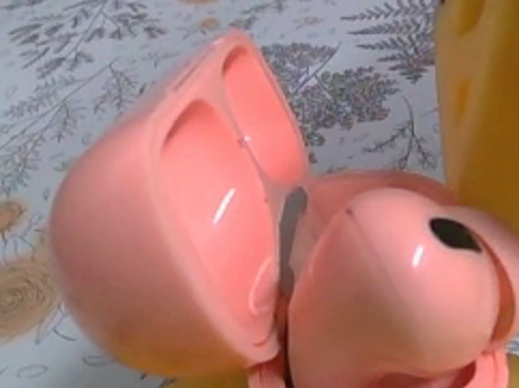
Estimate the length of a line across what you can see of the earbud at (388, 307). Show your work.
Real size ≈ 1.8 cm
Edges: (299, 278), (503, 344)
Size in pixels = √((503 - 299)² + (344 - 278)²) = 214 px
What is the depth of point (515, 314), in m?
0.068
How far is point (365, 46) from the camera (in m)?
0.496
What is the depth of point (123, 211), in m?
0.065
